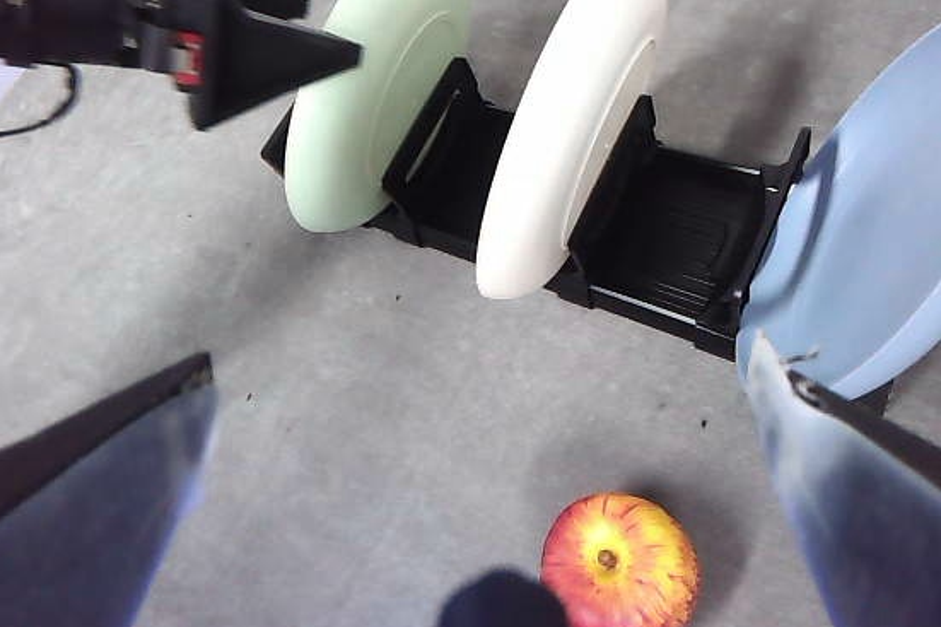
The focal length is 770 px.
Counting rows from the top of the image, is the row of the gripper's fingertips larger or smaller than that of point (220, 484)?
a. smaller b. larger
a
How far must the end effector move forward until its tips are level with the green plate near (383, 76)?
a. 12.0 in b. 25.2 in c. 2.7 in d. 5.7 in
a
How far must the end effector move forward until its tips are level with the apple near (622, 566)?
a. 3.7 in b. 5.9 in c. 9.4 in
b
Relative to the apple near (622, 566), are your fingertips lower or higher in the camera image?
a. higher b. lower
a
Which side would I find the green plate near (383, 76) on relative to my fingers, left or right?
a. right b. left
b
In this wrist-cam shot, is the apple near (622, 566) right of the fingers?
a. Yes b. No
a
